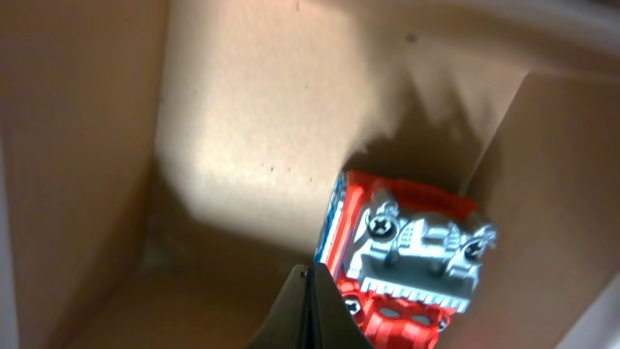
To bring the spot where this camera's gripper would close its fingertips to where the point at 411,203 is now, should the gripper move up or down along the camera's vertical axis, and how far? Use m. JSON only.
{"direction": "up", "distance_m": 0.022}

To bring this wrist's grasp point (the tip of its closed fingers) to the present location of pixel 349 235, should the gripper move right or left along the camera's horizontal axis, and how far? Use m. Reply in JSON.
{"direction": "right", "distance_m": 0.019}

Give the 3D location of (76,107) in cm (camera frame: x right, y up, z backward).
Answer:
(-9.0, 2.6, -12.1)

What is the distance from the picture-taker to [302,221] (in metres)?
0.196

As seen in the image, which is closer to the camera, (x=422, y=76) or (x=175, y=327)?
(x=422, y=76)

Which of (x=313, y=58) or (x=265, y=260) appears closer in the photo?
(x=313, y=58)

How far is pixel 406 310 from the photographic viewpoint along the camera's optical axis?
139mm

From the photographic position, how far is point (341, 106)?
6.66 inches

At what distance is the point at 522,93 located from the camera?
0.157 meters

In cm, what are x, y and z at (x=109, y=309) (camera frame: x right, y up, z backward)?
(-11.7, -8.1, -18.5)

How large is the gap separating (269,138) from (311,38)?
0.057 metres

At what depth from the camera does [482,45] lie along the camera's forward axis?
5.92 inches

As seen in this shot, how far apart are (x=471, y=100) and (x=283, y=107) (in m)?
0.099

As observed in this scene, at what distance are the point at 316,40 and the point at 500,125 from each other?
0.353ft

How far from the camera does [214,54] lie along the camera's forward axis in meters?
0.164

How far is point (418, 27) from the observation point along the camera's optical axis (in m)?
0.153

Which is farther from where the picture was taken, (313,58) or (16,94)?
(313,58)

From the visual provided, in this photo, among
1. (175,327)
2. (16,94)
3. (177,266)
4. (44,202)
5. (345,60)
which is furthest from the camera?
(177,266)

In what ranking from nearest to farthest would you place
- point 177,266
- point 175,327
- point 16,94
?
point 16,94 → point 175,327 → point 177,266

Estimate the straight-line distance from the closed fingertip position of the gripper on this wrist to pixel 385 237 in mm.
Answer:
51

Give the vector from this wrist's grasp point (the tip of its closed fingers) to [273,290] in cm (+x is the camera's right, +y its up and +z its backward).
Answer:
(-2.3, -4.6, -12.1)

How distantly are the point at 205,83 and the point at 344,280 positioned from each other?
12.3 cm

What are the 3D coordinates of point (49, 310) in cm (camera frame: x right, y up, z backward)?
(-11.8, -6.3, -14.3)

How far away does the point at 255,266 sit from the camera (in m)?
0.209

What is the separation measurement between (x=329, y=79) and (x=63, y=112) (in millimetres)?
117

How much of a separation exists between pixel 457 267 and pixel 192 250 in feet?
0.523

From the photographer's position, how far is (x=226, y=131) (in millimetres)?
178
